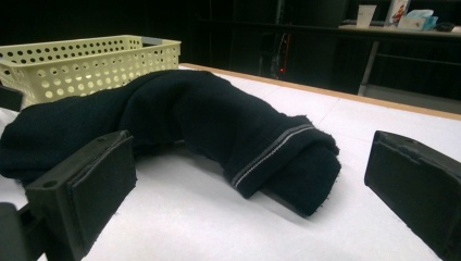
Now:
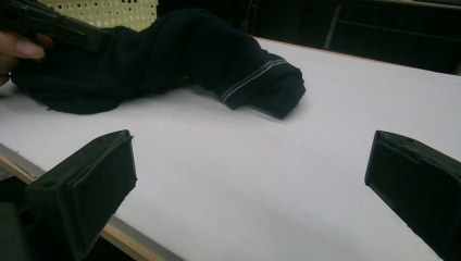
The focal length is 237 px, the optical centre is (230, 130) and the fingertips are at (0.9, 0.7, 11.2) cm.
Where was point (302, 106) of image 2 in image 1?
[338, 193]
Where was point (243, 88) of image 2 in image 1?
[254, 171]
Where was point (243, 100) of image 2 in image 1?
[257, 186]
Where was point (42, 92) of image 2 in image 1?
[14, 173]
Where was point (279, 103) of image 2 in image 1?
[305, 196]
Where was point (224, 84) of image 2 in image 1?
[231, 168]
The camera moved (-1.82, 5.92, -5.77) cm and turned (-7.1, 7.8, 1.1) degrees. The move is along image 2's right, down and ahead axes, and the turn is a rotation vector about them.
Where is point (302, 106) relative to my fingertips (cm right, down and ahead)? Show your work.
Same point in image 1: (338, 193)
Lens distortion: small
With the camera's turn undone = (338, 193) rotated by (7.1, -7.8, -1.1) degrees = (300, 158)
Shift in y = 158 - 106 = 52 px
Pixels from centre = 158 - 130 = 28 px
Depth = (focal length * move down - pixels from centre * move ahead) / shift = (237 * 5.92 - 28 * (-5.77)) / 52 = (1403.04 - (-161.56)) / 52 = 1564.6 / 52 = 30.1 cm
Right of the camera = (x - centre x) * depth / focal length = (302 - 230) * 30.1 / 237 = 9.1 cm
Down from the camera = (y - centre y) * depth / focal length = (106 - 130) * 30.1 / 237 = -3.0 cm
From the fingertips = (right, down, depth) - fingertips = (9.1, -3.0, 30.1) - (0.9, 0.7, 11.2) = (8.2, -3.7, 18.9) cm
Would the fingertips close on that exact spot? no
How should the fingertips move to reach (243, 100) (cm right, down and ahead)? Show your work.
Same point in image 1: (257, 186)
Lens distortion: small
With the camera's turn undone = (257, 186) rotated by (7.1, -7.8, -1.1) degrees = (225, 155)
Shift in y = 155 - 100 = 55 px
Pixels from centre = 155 - 130 = 25 px
Depth = (focal length * move down - pixels from centre * move ahead) / shift = (237 * 5.92 - 25 * (-5.77)) / 55 = (1403.04 - (-144.25)) / 55 = 1547.29 / 55 = 28.1 cm
Right of the camera = (x - centre x) * depth / focal length = (243 - 230) * 28.1 / 237 = 1.5 cm
Down from the camera = (y - centre y) * depth / focal length = (100 - 130) * 28.1 / 237 = -3.6 cm
From the fingertips = (right, down, depth) - fingertips = (1.5, -3.6, 28.1) - (0.9, 0.7, 11.2) = (0.6, -4.3, 16.9) cm
Would the fingertips close on that exact spot? no
